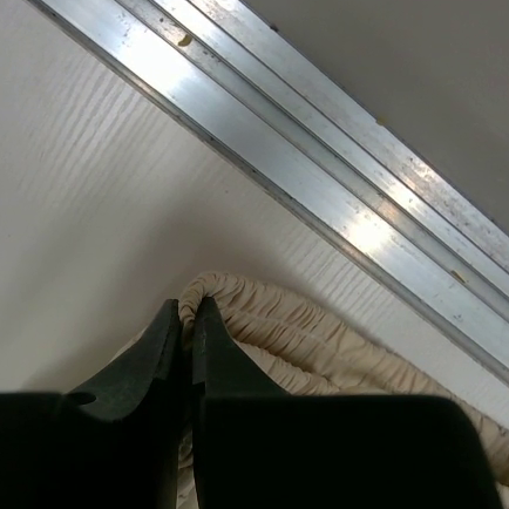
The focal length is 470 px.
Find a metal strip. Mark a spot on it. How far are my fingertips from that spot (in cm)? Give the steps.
Where the fingertips would meet: at (192, 308), depth ≈ 14.9 cm
Metal strip: at (244, 109), depth ≈ 21.4 cm
Ahead = object depth - fingertip depth = 21.4 - 14.9 = 6.5 cm
Right of the fingertips ≈ 2.2 cm
Down from the fingertips ≈ -8.3 cm
Distance = sqrt(ahead^2 + right^2 + down^2) = sqrt(6.5^2 + 2.2^2 + (-8.3)^2) = 10.8 cm
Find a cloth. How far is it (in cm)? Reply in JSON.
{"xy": [306, 350], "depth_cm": 21.4}
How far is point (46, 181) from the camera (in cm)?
20.8
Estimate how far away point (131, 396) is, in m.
0.07
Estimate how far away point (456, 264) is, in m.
0.24
